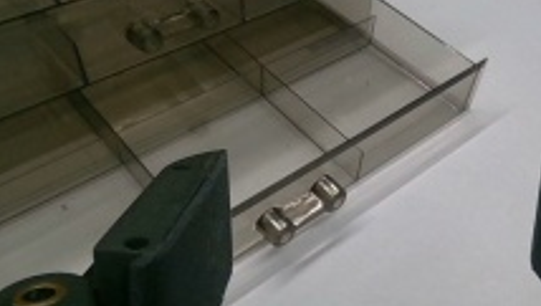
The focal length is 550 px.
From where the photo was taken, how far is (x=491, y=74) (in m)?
0.287

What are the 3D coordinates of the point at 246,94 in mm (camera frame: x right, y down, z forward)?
(-11, -28, 271)

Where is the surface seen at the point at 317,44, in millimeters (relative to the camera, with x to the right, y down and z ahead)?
(26, -58, 298)

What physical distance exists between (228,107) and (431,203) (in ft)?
0.341

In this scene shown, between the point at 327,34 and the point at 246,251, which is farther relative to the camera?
the point at 327,34

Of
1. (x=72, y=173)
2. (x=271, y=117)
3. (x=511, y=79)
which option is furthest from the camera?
(x=511, y=79)

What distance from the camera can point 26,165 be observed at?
9.38 inches

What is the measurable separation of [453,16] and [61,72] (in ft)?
0.742

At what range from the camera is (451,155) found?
0.803ft

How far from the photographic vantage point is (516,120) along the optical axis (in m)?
0.262

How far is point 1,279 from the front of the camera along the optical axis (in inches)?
7.95

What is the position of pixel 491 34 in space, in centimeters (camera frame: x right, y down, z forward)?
(13.1, -7.1, 31.4)

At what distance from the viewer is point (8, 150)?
9.58 inches

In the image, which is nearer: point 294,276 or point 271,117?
point 294,276

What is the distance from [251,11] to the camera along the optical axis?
9.80 inches

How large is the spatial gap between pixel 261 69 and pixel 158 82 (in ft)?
0.163

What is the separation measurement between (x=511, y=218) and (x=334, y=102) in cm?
10.0

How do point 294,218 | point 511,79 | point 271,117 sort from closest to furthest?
point 294,218 < point 271,117 < point 511,79

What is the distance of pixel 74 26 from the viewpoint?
20.2 centimetres

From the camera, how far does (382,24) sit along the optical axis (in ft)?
0.934

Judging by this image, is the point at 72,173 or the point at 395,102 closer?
the point at 72,173

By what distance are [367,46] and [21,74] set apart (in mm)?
172

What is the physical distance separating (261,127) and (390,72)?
79 mm
